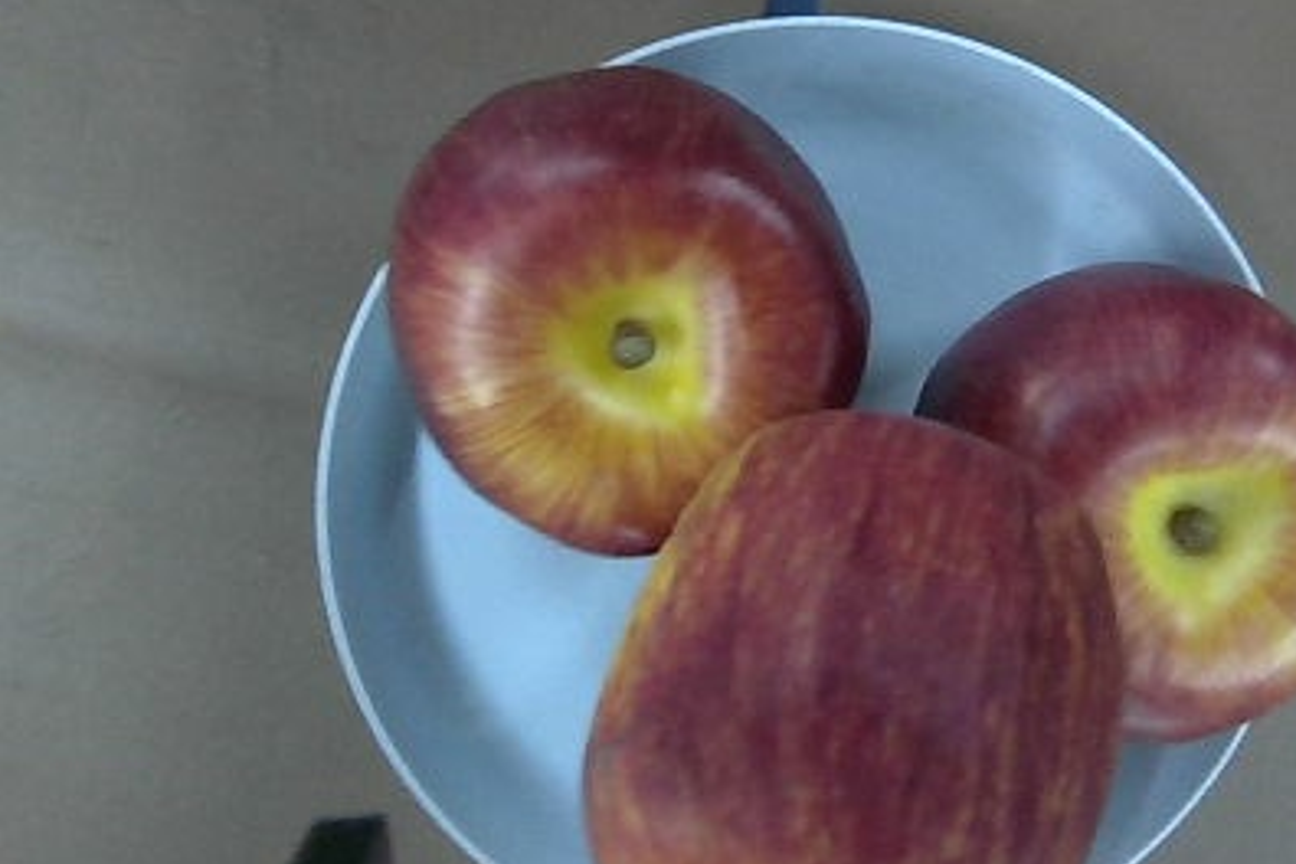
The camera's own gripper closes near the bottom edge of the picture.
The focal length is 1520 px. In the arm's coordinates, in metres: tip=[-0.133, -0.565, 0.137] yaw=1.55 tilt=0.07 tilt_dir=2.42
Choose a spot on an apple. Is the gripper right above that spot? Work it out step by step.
Apple: pixel (849, 754)
Going straight down, the gripper lands at: (838, 807)
Offset right in the image ≈ 0.002 m
Offset up in the image ≈ 0.005 m
Image right, in the arm's axes = (cos(yaw), sin(yaw)) = (cos(1.55), sin(1.55)) = (0.021, 1.000)
Image up, in the arm's axes = (-sin(yaw), cos(yaw)) = (-1.000, 0.021)
Move = offset right * image right + offset up * image up = 0.002 * (0.021, 1.000) + 0.005 * (-1.000, 0.021) = (-0.005, 0.002) m
New position = tip + move = (-0.133, -0.565) + (-0.005, 0.002) = (-0.138, -0.563) m
Distance to move = sqrt((-0.005)^2 + 0.002^2) = 0.005 m
Lined up (within 0.02 m)? 0.005 < 0.02, so yes
